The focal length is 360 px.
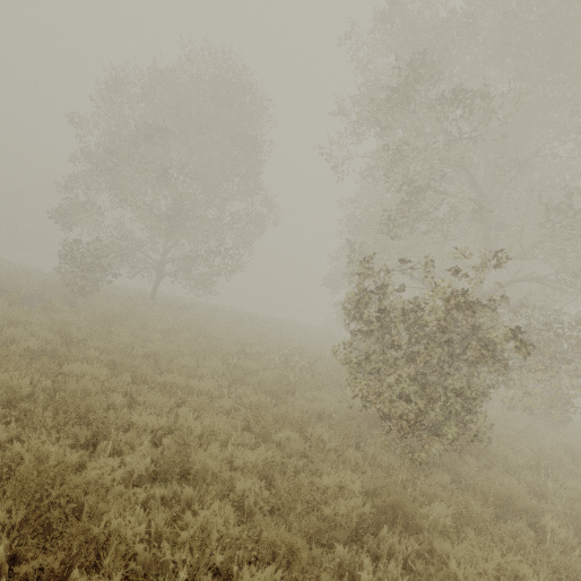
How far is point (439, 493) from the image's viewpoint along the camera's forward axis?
5.45 m

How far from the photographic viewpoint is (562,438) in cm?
1067

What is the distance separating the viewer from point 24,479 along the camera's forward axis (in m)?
3.10

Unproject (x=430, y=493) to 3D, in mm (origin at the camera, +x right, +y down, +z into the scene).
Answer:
(2131, 3123, 5503)

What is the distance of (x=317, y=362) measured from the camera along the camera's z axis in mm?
13931

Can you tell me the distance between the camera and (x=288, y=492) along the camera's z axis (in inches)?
188

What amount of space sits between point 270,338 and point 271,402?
9.72m

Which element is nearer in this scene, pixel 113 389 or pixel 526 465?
pixel 113 389

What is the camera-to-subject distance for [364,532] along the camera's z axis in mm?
4633

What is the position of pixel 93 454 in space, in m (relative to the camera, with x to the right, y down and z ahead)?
(-2.80, 2.34, 4.89)

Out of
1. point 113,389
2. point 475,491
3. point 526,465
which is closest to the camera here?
point 475,491

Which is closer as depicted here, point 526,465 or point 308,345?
point 526,465

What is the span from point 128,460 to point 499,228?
15.7 m

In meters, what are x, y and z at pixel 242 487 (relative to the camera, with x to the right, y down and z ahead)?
(-0.61, 2.50, 4.44)

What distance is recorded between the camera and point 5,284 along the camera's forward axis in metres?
16.6

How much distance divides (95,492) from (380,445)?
5.42 meters

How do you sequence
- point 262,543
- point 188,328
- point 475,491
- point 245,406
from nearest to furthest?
1. point 262,543
2. point 475,491
3. point 245,406
4. point 188,328

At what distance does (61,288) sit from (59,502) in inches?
739

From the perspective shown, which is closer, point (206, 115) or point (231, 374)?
point (231, 374)

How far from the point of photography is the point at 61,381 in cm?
686

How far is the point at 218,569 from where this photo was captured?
137 inches

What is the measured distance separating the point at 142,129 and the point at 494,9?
47.7ft

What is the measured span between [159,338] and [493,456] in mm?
10546
